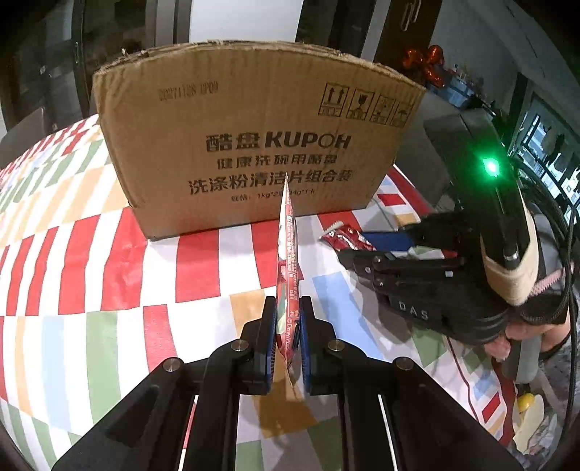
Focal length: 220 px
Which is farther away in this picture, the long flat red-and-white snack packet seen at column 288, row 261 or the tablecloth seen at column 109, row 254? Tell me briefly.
the tablecloth

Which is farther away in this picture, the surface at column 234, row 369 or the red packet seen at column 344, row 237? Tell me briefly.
the red packet seen at column 344, row 237

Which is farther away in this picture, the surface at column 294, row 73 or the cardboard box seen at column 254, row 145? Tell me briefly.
the cardboard box seen at column 254, row 145

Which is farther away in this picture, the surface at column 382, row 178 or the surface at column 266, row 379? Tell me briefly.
the surface at column 382, row 178

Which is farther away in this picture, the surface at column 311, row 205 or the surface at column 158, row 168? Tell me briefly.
the surface at column 311, row 205

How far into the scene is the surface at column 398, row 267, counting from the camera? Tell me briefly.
0.125 m, roughly.

